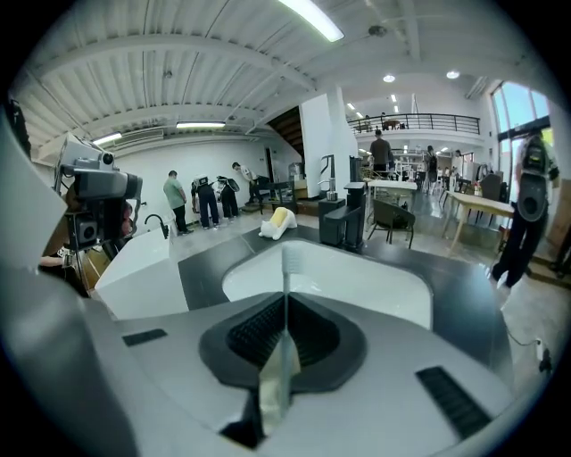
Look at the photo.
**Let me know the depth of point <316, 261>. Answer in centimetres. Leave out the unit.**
33.2

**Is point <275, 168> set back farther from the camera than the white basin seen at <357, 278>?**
Yes.

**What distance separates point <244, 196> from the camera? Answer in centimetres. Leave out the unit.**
460.9

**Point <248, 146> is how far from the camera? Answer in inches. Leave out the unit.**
164.3

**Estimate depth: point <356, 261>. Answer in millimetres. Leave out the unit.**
302

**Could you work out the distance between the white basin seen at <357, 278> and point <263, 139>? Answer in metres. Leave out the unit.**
5.383

